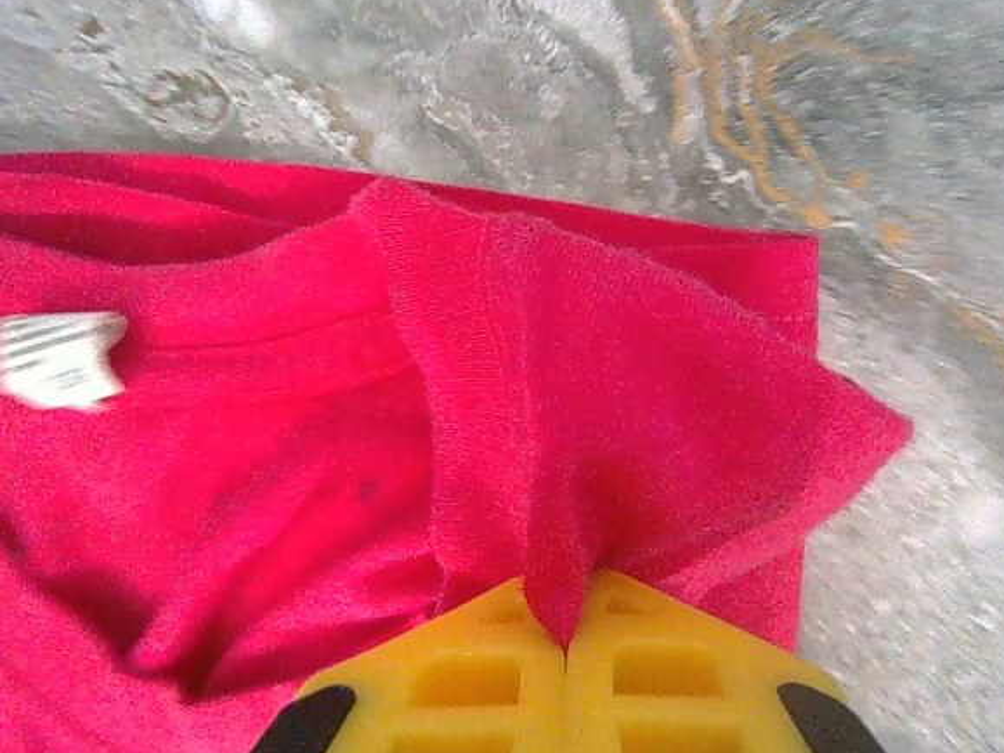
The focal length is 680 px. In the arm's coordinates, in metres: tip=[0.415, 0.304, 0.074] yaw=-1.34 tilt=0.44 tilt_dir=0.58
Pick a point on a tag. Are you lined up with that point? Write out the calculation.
Tag: pixel (61, 361)
Spot straight below the gripper: (603, 509)
Gap right in the image: about -0.097 m
Gap up in the image: about 0.035 m
Image right, in the arm's axes = (cos(yaw), sin(yaw)) = (cos(-1.34), sin(-1.34)) = (0.229, -0.973)
Image up, in the arm's axes = (-sin(yaw), cos(yaw)) = (0.973, 0.229)
Move = gap right * image right + gap up * image up = -0.097 * (0.229, -0.973) + 0.035 * (0.973, 0.229) = (0.012, 0.102) m
Goal = tip + move = (0.415, 0.304) + (0.012, 0.102) = (0.427, 0.406) m
Distance to move = sqrt(0.012^2 + 0.102^2) = 0.103 m
Lined up (within 0.02 m)? 0.103 >= 0.02, so no
